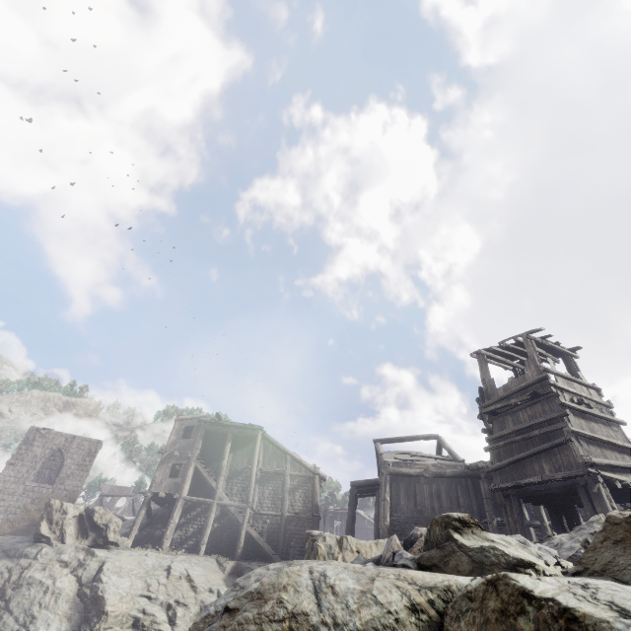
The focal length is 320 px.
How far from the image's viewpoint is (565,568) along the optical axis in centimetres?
383

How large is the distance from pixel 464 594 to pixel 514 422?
41.6 ft

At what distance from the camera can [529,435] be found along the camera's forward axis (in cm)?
1181

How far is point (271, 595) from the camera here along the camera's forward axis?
286cm

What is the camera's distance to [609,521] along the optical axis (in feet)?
9.88

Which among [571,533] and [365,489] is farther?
[365,489]

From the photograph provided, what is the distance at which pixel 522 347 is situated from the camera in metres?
14.7

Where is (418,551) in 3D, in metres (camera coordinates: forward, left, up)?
(5.22, -1.70, -3.91)

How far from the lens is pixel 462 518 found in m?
4.07

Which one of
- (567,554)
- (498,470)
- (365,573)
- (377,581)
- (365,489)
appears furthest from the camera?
(365,489)

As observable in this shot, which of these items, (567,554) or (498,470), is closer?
(567,554)

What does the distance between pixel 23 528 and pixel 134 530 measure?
12939 millimetres

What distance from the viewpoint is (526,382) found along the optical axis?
41.5 ft

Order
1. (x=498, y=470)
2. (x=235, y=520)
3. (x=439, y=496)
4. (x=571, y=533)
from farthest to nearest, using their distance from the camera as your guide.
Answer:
(x=235, y=520), (x=439, y=496), (x=498, y=470), (x=571, y=533)

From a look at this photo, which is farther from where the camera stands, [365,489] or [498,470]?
[365,489]

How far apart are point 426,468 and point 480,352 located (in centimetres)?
872

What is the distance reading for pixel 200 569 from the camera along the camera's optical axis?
17.4m

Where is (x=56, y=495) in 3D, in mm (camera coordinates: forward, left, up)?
(27297, 22392, -15568)

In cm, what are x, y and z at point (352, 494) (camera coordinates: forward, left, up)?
(2336, -274, -1325)

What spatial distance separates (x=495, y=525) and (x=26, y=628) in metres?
21.1

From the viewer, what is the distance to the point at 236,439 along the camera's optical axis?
27.0 m

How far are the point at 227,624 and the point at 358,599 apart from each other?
126cm

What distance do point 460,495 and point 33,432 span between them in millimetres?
35460
